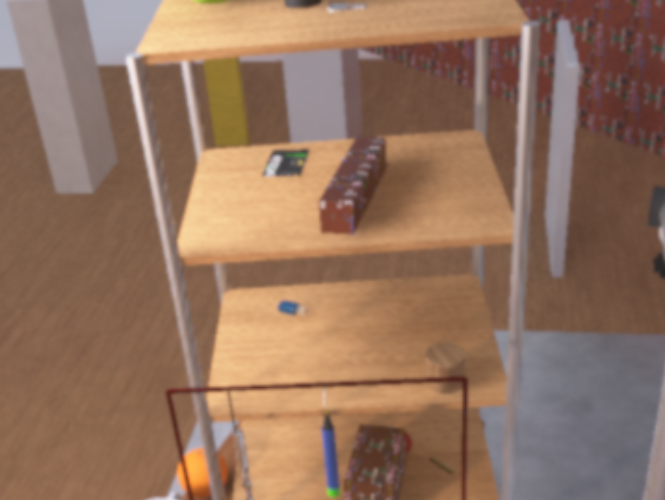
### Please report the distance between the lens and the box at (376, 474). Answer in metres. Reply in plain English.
In camera coordinates, the box at (376, 474) has a depth of 1.3 m.

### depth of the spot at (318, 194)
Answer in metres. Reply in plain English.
In this image, the depth of the spot at (318, 194) is roughly 1.2 m.

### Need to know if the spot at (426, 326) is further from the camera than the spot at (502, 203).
Yes.

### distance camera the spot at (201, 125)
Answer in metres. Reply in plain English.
The spot at (201, 125) appears at a camera distance of 1.3 m.

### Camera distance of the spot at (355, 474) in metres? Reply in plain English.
Along the camera's viewing axis, the spot at (355, 474) is 1.3 m out.

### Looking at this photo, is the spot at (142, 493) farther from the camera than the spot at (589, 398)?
Yes.

